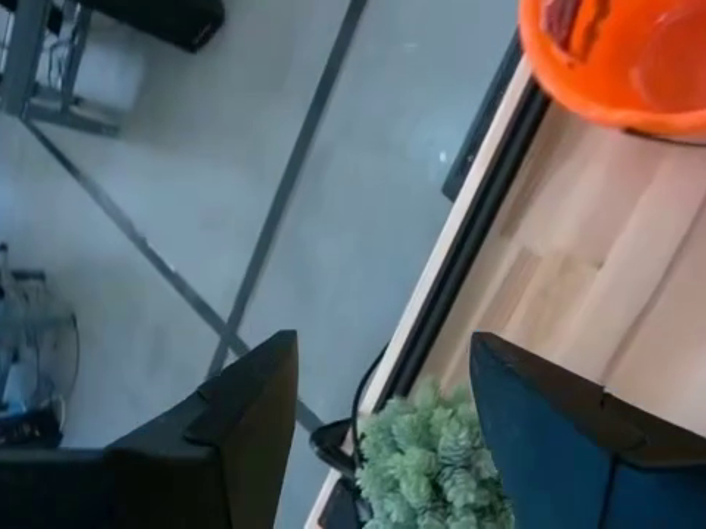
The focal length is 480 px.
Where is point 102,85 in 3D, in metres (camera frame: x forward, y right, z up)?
(2.668, -1.426, 1.016)

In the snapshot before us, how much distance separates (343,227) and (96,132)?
1739 mm

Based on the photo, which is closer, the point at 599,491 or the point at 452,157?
the point at 599,491

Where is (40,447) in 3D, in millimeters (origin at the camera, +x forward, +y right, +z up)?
(2803, -1890, -1108)

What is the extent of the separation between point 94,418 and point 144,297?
85.8cm

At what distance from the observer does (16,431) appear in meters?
2.800

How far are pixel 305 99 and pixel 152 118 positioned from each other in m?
1.046

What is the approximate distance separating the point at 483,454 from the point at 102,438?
280.6cm

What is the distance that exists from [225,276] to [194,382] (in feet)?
1.652

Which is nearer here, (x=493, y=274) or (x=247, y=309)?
(x=493, y=274)

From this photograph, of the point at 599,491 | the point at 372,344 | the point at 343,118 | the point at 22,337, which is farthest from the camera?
the point at 22,337

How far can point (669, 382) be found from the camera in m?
0.341

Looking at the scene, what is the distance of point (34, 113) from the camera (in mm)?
2295

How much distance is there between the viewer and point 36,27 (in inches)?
82.23

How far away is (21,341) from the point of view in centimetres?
308.0

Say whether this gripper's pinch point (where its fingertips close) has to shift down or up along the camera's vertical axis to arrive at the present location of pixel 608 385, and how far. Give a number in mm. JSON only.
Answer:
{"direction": "down", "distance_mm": 73}

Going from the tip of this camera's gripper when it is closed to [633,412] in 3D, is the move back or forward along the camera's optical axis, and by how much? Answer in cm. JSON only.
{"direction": "back", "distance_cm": 4.0}

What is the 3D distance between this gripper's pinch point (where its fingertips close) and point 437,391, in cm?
27.7

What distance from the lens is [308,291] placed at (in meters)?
1.678

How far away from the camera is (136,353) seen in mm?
2376

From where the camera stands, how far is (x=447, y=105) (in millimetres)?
1381

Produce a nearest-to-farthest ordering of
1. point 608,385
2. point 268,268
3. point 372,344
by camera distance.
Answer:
point 608,385, point 372,344, point 268,268

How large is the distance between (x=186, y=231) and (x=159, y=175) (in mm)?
372

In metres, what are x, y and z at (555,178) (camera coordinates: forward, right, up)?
(0.396, 0.167, 0.071)

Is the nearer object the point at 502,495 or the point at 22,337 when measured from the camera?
the point at 502,495

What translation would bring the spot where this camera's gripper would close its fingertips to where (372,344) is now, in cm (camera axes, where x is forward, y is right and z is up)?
(138.7, 5.4, -23.1)

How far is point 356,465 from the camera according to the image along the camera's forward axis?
1.494ft
